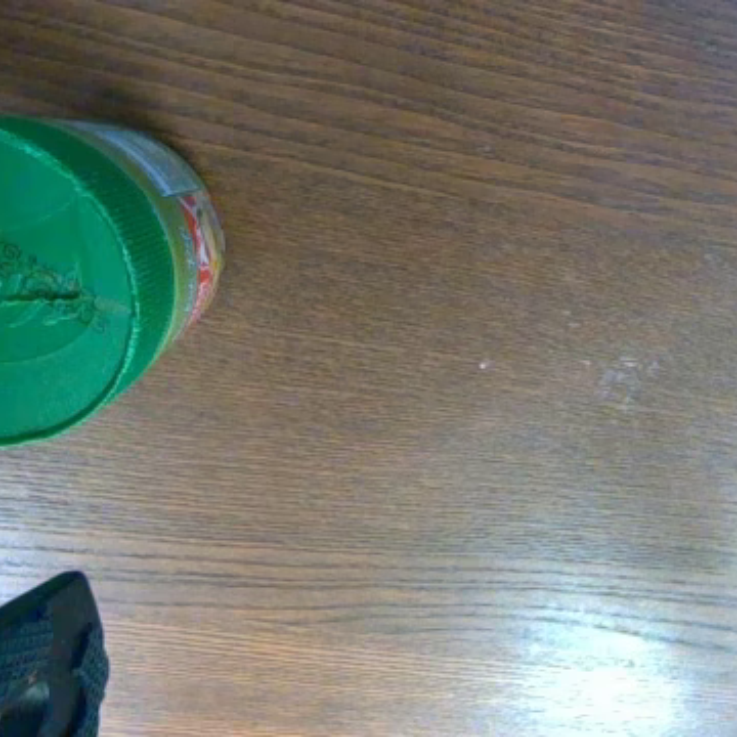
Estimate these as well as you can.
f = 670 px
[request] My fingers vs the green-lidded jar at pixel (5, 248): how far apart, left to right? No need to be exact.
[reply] Maybe 8 centimetres left.
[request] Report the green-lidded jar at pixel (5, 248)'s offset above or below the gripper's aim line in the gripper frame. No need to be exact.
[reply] The gripper should go 4 centimetres up.
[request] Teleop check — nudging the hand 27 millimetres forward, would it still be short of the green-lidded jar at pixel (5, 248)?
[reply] Yes
